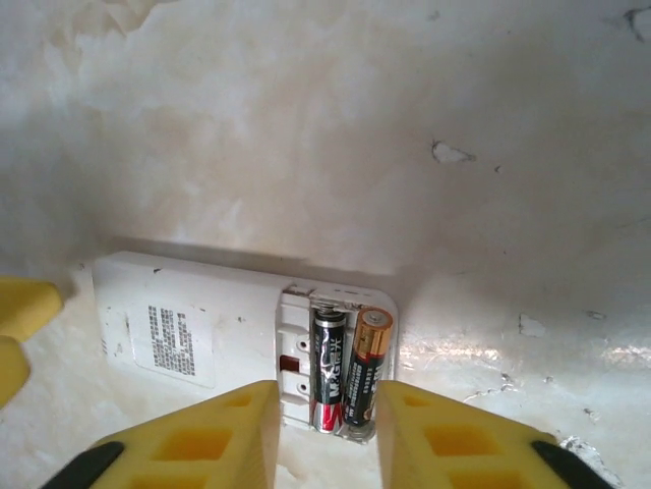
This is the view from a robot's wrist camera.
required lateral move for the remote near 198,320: Left.
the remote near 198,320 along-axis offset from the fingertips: 5.0cm.
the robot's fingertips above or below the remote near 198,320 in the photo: Below.
